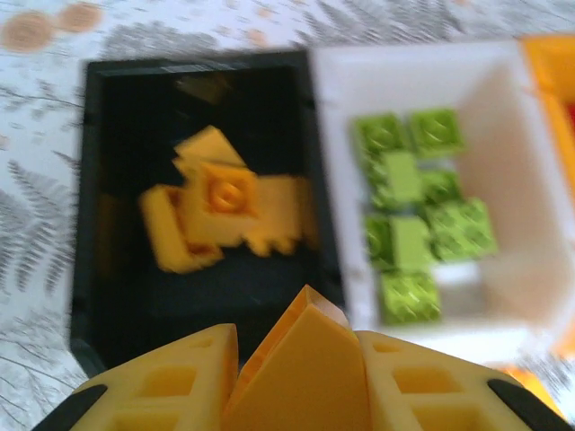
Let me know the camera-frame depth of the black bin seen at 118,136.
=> 190 millimeters.
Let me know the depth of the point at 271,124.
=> 225 millimeters.
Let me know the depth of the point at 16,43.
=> 270 millimeters.
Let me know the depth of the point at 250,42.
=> 281 millimeters.
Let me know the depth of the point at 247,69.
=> 184 millimeters.
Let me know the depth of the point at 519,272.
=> 207 millimeters.
